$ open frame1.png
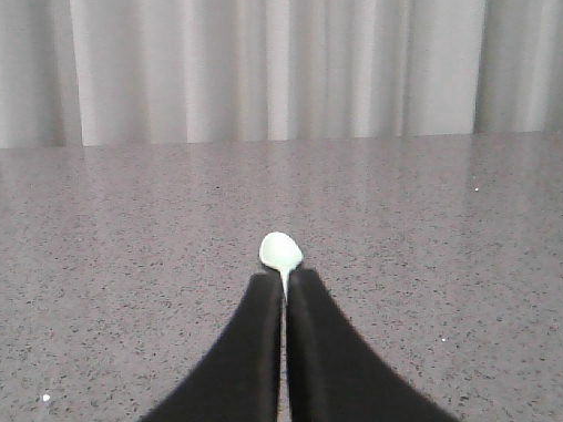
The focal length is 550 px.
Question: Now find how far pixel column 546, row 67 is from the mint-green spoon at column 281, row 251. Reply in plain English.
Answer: As the crow flies, the mint-green spoon at column 281, row 251 to pixel column 546, row 67 is 23.0 inches.

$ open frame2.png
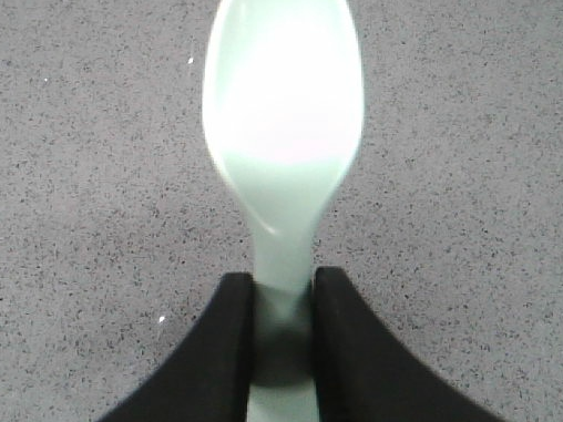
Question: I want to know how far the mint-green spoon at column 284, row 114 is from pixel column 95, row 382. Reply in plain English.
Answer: Between the mint-green spoon at column 284, row 114 and pixel column 95, row 382, the distance is 11.0 inches.

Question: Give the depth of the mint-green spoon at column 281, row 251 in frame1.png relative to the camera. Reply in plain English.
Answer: The mint-green spoon at column 281, row 251 in frame1.png is at a depth of 16.6 inches.

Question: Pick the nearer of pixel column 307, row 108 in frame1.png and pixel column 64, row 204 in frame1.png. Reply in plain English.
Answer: Between pixel column 64, row 204 in frame1.png and pixel column 307, row 108 in frame1.png, the nearer to the camera turns out to be pixel column 64, row 204 in frame1.png.

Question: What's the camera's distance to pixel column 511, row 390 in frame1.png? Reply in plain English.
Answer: Pixel column 511, row 390 in frame1.png lies at roughly 11.7 inches from the camera.

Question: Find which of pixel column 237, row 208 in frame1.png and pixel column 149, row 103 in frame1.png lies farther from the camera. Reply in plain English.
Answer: In terms of distance to the camera, between pixel column 237, row 208 in frame1.png and pixel column 149, row 103 in frame1.png the larger belongs to pixel column 149, row 103 in frame1.png.

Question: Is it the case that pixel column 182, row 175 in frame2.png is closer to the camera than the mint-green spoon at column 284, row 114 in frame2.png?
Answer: no

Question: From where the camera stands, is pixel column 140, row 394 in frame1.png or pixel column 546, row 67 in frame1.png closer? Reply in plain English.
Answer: Between pixel column 140, row 394 in frame1.png and pixel column 546, row 67 in frame1.png, the lens is nearest to pixel column 140, row 394 in frame1.png.

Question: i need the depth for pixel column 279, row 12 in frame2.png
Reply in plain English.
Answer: Along the camera's viewing axis, pixel column 279, row 12 in frame2.png is 6.0 inches out.

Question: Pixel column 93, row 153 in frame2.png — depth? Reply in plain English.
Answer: Measured from the camera, pixel column 93, row 153 in frame2.png is 16.2 inches away.

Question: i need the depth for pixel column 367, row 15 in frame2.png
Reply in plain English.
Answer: The distance from the camera to pixel column 367, row 15 in frame2.png is 18.0 inches.

